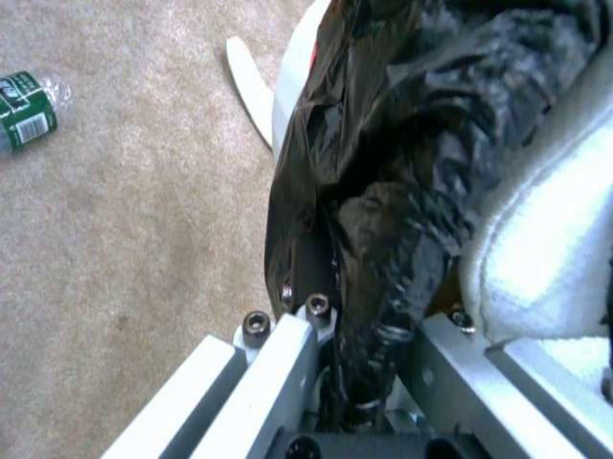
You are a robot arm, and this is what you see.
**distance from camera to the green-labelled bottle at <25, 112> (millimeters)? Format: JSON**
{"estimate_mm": 363}

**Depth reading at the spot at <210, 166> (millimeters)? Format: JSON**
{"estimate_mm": 569}

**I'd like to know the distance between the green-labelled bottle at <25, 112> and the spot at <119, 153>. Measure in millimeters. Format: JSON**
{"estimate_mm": 118}

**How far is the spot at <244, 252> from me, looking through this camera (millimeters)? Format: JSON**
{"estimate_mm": 556}

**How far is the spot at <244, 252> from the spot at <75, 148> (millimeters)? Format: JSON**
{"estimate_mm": 273}

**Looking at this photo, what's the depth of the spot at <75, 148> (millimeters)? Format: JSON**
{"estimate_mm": 434}

